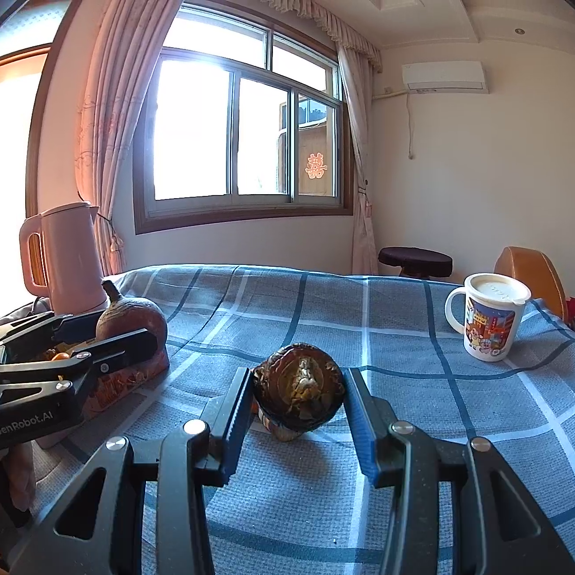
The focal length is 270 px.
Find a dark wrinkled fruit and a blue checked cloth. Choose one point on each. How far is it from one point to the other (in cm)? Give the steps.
Dark wrinkled fruit: pixel (298, 386), depth ≈ 10.4 cm
Blue checked cloth: pixel (298, 507), depth ≈ 14.1 cm
Offset across the image ≈ 10.1 cm
Depth offset = 14.1 − 10.4 = 3.7 cm
Straight-line distance = √(offset across the image² + depth offset²) = √(10.1² + 3.7²) = 10.8 cm
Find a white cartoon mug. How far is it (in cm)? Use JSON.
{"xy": [495, 300], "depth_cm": 25.6}
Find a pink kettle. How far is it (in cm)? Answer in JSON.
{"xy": [72, 262], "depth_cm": 38.8}
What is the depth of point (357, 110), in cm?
182.2
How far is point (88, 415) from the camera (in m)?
0.192
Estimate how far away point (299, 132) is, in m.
1.719
